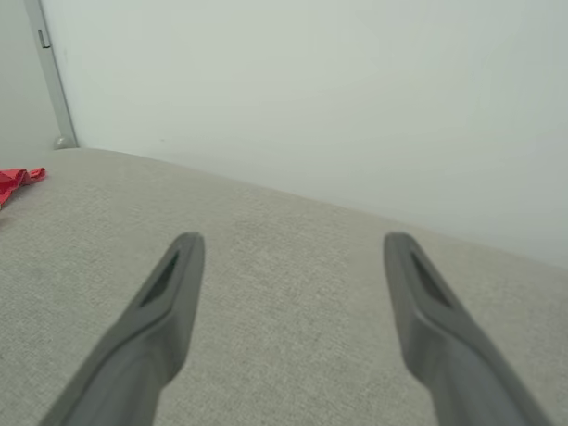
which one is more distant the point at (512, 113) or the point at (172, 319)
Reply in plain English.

The more distant is the point at (512, 113).

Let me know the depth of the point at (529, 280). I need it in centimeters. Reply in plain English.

Somewhere near 37.5 cm.

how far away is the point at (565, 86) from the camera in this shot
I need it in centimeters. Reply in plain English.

Roughly 48.2 cm from the viewpoint.

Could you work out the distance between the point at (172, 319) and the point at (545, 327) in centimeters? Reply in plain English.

About 32.0 cm, straight-line.

